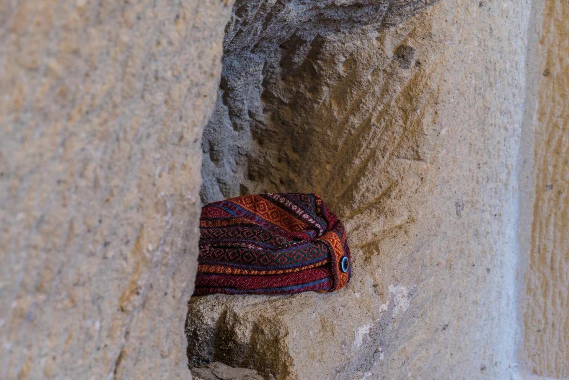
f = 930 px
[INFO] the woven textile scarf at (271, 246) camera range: 5.2 feet
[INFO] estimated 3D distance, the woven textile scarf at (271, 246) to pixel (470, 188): 1.6 feet
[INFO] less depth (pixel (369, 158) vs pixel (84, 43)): Pixel (84, 43)
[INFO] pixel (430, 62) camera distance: 5.6 feet
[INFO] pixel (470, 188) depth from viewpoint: 6.0 feet
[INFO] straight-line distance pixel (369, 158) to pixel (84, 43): 2.7 feet
